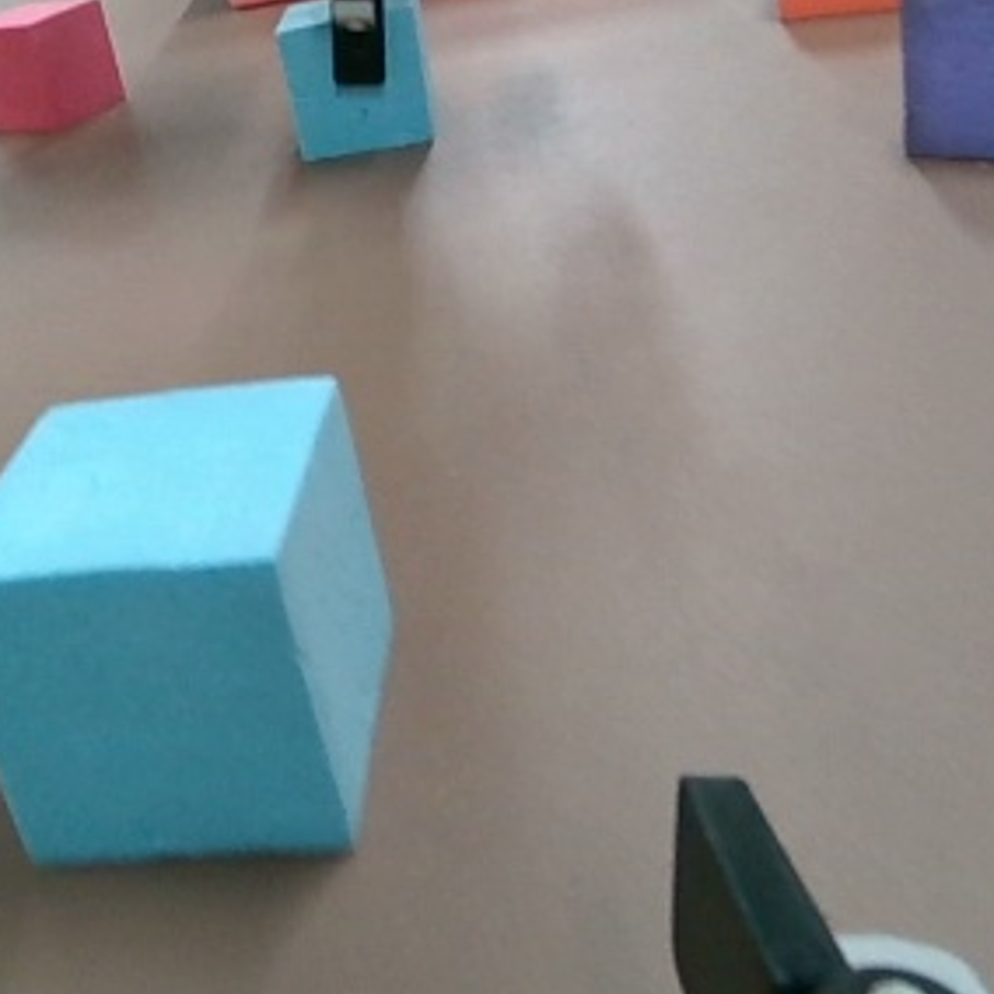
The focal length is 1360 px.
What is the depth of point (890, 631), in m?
0.251
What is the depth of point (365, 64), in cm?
56.3
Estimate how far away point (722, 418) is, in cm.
33.3
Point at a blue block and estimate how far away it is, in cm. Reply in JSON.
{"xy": [155, 603], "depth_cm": 21.1}
